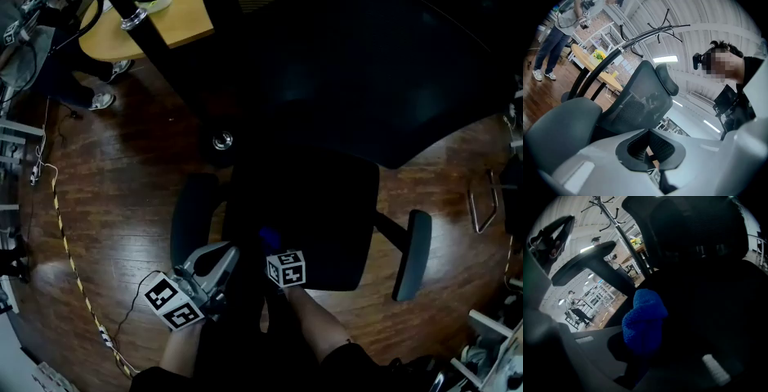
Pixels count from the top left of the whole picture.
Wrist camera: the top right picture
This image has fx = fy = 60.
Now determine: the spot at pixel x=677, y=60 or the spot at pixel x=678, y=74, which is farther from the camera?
The spot at pixel x=678, y=74.

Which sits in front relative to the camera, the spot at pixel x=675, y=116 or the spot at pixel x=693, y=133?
The spot at pixel x=693, y=133.

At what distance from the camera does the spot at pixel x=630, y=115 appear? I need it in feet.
1.1 feet.

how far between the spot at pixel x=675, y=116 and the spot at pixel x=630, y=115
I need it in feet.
13.9 feet.

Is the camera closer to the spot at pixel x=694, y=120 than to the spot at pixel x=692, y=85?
Nope.

